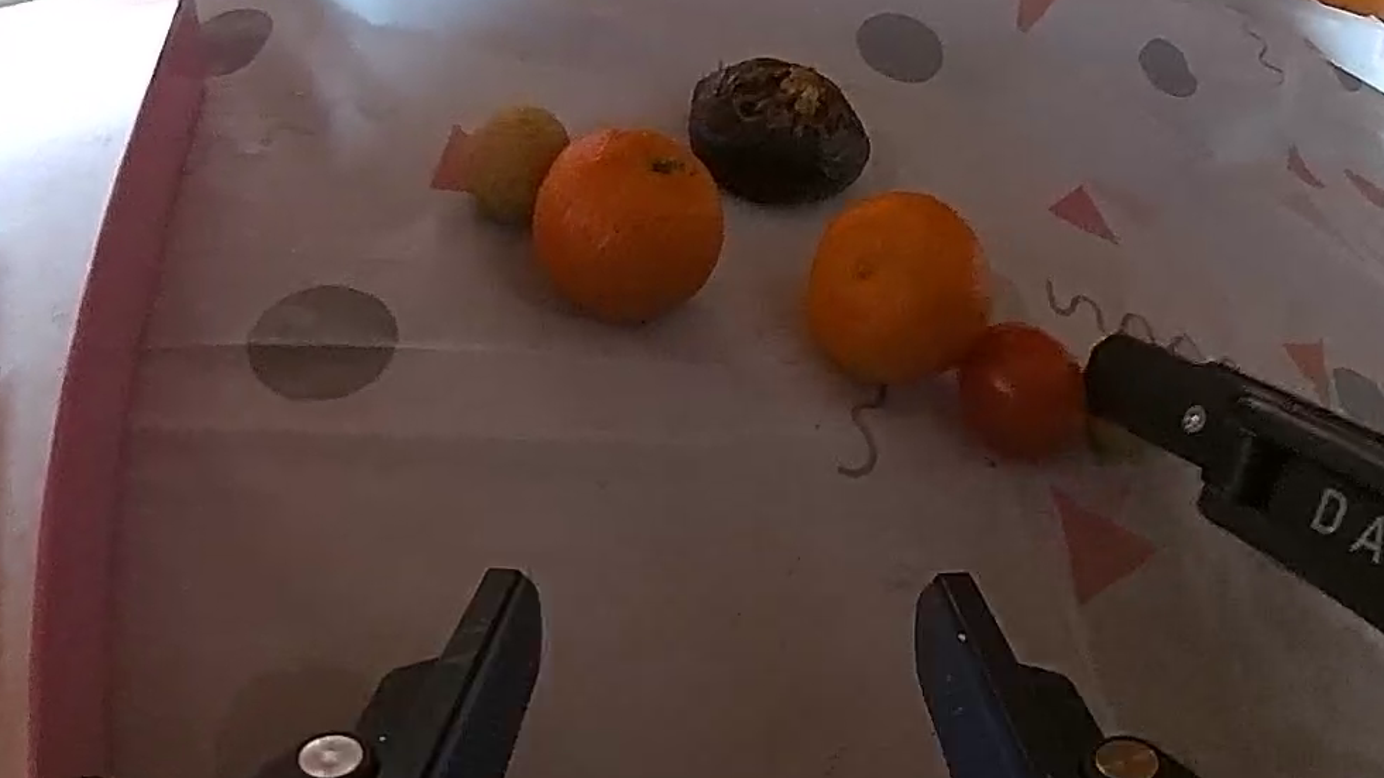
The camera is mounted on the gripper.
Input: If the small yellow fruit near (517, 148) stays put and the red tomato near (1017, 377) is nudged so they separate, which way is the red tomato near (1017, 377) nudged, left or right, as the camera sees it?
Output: right
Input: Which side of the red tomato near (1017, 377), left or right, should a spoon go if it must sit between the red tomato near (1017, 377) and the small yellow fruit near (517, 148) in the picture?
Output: left
